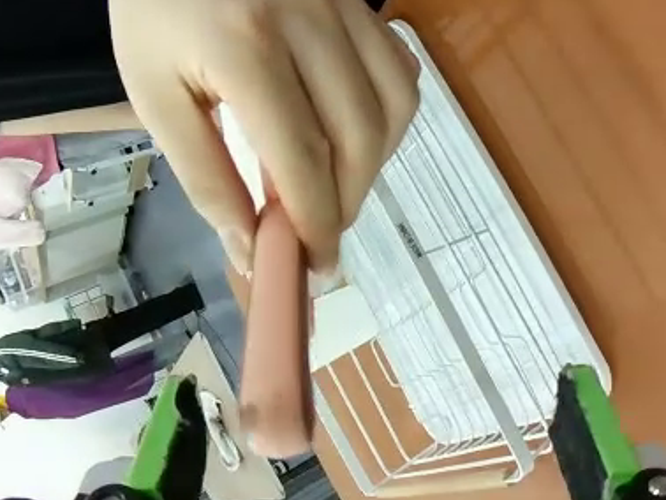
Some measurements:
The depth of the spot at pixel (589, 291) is 21 in.
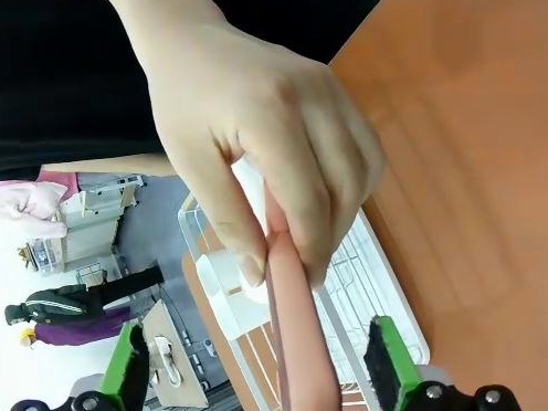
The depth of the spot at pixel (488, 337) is 17 in.
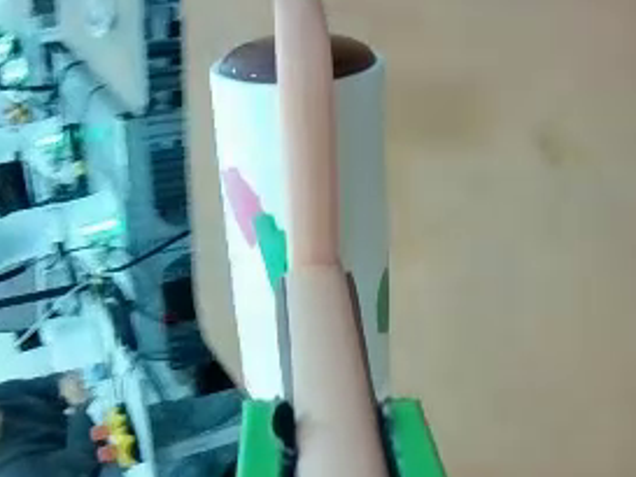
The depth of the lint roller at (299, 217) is 7 in.
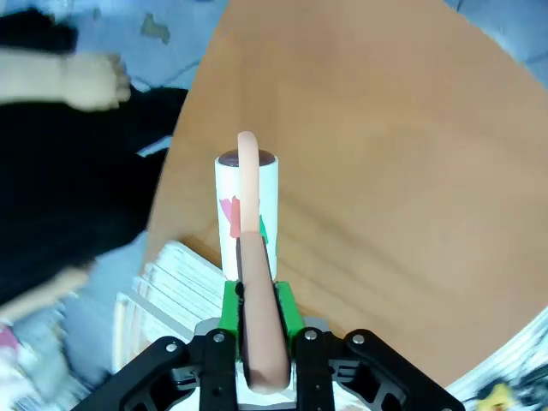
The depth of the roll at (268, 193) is 8 in.
